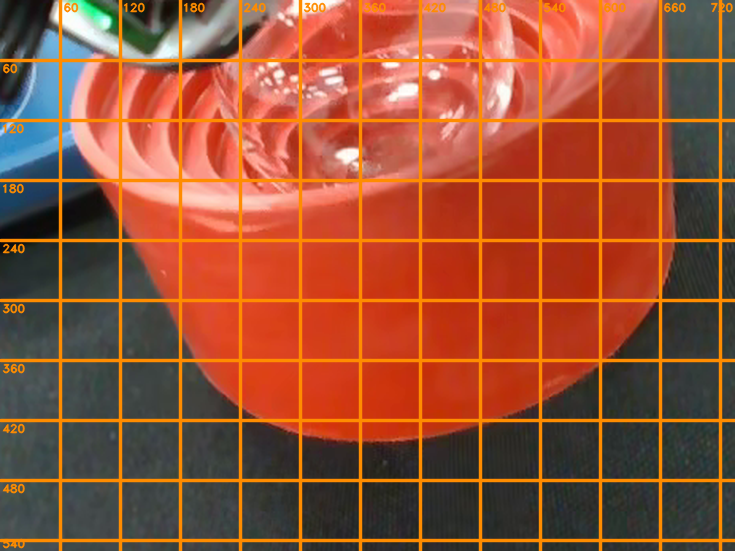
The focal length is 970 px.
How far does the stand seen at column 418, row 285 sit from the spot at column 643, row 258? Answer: The direct distance between the spot at column 643, row 258 and the stand seen at column 418, row 285 works out to 4.3cm.
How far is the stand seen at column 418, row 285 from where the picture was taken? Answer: The picture puts the stand seen at column 418, row 285 at a depth of 13.2cm.
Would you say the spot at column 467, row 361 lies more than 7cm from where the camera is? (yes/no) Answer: Yes
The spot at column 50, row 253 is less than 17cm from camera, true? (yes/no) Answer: No
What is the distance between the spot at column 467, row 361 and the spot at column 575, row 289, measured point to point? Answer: The distance of the spot at column 467, row 361 from the spot at column 575, row 289 is about 1.9cm.
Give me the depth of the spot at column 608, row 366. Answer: Measured from the camera, the spot at column 608, row 366 is 15.6cm away.
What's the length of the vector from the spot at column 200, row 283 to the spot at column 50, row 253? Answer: As the crow flies, the spot at column 200, row 283 to the spot at column 50, row 253 is 9.0cm.
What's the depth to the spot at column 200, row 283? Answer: In this image, the depth of the spot at column 200, row 283 is roughly 14.0cm.
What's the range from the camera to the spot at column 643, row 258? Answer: The distance between the lens and the spot at column 643, row 258 is 15.5cm.
